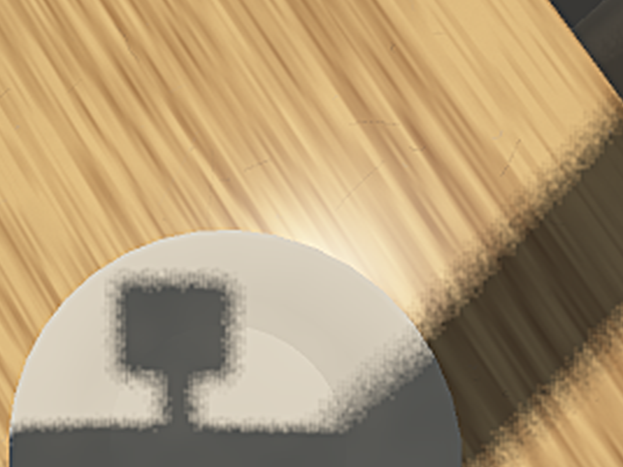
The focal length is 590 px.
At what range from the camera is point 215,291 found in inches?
9.72

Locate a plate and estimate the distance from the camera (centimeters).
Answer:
[228,433], 24.6 centimeters

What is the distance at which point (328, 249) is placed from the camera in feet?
0.868

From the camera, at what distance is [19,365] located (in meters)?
0.244

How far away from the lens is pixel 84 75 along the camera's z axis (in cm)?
26.4

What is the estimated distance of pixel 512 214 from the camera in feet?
0.897

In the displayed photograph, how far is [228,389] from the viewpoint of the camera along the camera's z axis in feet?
0.816

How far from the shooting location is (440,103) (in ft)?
0.908

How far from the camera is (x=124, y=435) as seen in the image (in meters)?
0.241
